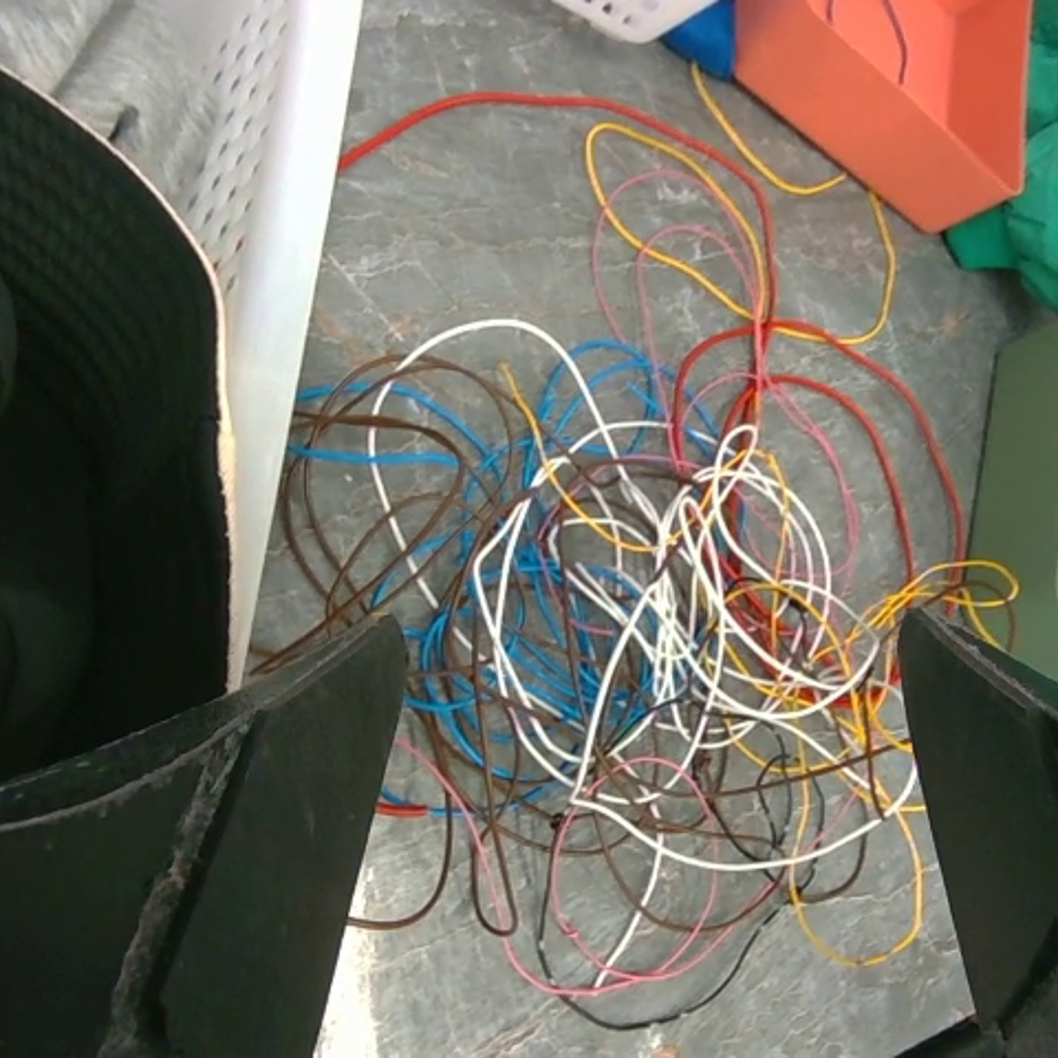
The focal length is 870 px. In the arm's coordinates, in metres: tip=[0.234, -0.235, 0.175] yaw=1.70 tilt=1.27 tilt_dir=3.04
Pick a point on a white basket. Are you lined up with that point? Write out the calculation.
White basket: at (278, 56)
Going straight down, the gripper lands at: (355, 719)
Error right in the picture ≈ -0.065 m
Error up in the picture ≈ 0.147 m
Picture right, in the arm's axes = (cos(yaw), sin(yaw)) = (cos(1.70), sin(1.70)) = (-0.129, 0.992)
Picture up, in the arm's axes = (-sin(yaw), cos(yaw)) = (-0.992, -0.129)
Move = error right · picture right + error up · picture up = -0.065 · (-0.129, 0.992) + 0.147 · (-0.992, -0.129) = (-0.137, -0.083) m
Target = tip + move = (0.234, -0.235) + (-0.137, -0.083) = (0.097, -0.318) m
Distance to move = √((-0.137)² + (-0.083)²) = 0.160 m
Lined up (within 0.02 m)? 0.160 ≥ 0.02, so no
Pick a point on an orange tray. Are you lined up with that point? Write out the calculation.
Orange tray: at (935, 142)
Going straight down, the gripper lands at: (355, 719)
Error right in the picture ≈ 0.252 m
Error up in the picture ≈ 0.309 m
Picture right, in the arm's axes = (cos(yaw), sin(yaw)) = (cos(1.70), sin(1.70)) = (-0.129, 0.992)
Picture up, in the arm's axes = (-sin(yaw), cos(yaw)) = (-0.992, -0.129)
Move = error right · picture right + error up · picture up = 0.252 · (-0.129, 0.992) + 0.309 · (-0.992, -0.129) = (-0.339, 0.210) m
Target = tip + move = (0.234, -0.235) + (-0.339, 0.210) = (-0.105, -0.025) m
Distance to move = √((-0.339)² + 0.210²) = 0.399 m
Lined up (within 0.02 m)? 0.399 ≥ 0.02, so no
